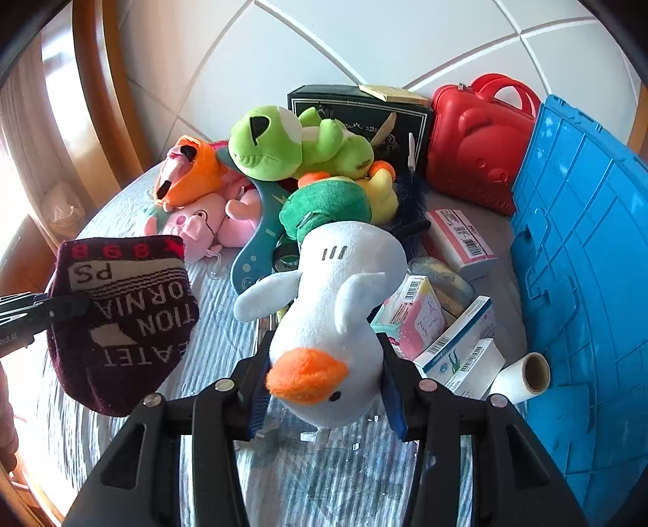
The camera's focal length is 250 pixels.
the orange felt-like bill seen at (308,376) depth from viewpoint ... 0.072 metres
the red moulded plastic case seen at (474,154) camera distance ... 0.358 metres
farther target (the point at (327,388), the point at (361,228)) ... The point at (361,228)
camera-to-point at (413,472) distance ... 0.196 metres
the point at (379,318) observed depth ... 0.241 metres
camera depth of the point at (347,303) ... 0.096 metres
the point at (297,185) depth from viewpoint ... 0.349 metres
